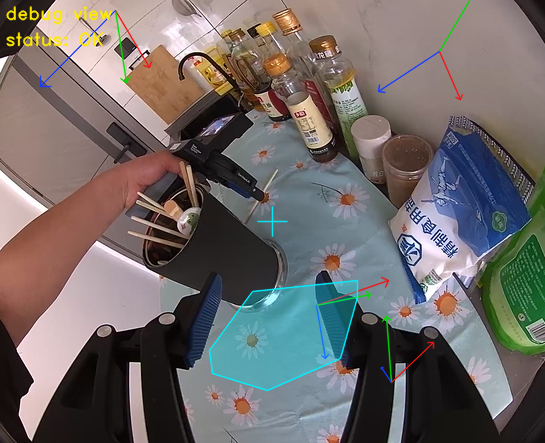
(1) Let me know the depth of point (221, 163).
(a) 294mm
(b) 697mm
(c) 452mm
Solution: a
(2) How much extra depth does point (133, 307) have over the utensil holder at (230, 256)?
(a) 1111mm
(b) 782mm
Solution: a
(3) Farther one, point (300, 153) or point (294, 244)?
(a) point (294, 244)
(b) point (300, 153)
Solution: b
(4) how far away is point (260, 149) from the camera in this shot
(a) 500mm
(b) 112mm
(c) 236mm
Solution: a
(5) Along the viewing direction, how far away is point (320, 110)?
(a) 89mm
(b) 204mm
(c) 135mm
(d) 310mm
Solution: d
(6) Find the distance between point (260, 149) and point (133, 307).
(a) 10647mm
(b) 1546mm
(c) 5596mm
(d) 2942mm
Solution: b
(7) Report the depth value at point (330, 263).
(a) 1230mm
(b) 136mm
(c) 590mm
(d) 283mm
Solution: d
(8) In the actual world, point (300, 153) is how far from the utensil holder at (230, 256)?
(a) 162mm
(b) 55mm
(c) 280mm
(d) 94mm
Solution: c
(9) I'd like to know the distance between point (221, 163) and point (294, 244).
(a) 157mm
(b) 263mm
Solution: a
